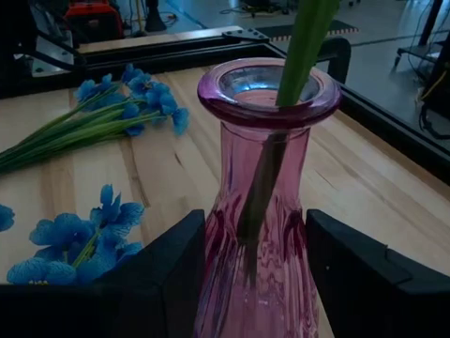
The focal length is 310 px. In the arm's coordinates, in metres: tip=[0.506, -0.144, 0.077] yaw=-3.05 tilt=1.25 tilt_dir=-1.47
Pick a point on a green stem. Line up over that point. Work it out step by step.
Green stem: pixel (297, 56)
Where the gripper would land: (259, 222)
Error right in the picture ≈ 0.006 m
Error up in the picture ≈ -0.001 m
Picture right, in the arm's axes = (cos(yaw), sin(yaw)) = (cos(-3.05), sin(-3.05)) = (-0.996, -0.091)
Picture up, in the arm's axes = (-sin(yaw), cos(yaw)) = (0.091, -0.996)
Move = error right · picture right + error up · picture up = 0.006 · (-0.996, -0.091) + (-0.001) · (0.091, -0.996) = (-0.006, 0.000) m
Goal = tip + move = (0.506, -0.144) + (-0.006, 0.000) = (0.500, -0.144) m
Distance to move = √((-0.006)² + 0.000²) = 0.006 m
Lined up to begin with (within 0.02 m)? 0.006 < 0.02, so yes
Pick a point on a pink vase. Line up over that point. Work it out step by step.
Pink vase: pixel (266, 188)
Where the gripper would land: (259, 222)
Error right in the picture ≈ 0.000 m
Error up in the picture ≈ -0.010 m (measured parallel to the ground, though from here the point appears above the landing spot)
Picture right, in the arm's axes = (cos(yaw), sin(yaw)) = (cos(-3.05), sin(-3.05)) = (-0.996, -0.091)
Picture up, in the arm's axes = (-sin(yaw), cos(yaw)) = (0.091, -0.996)
Move = error right · picture right + error up · picture up = 0.000 · (-0.996, -0.091) + (-0.010) · (0.091, -0.996) = (-0.001, 0.010) m
Goal = tip + move = (0.506, -0.144) + (-0.001, 0.010) = (0.505, -0.134) m
Distance to move = √((-0.001)² + 0.010²) = 0.010 m
Lined up to begin with (within 0.02 m)? 0.010 < 0.02, so yes
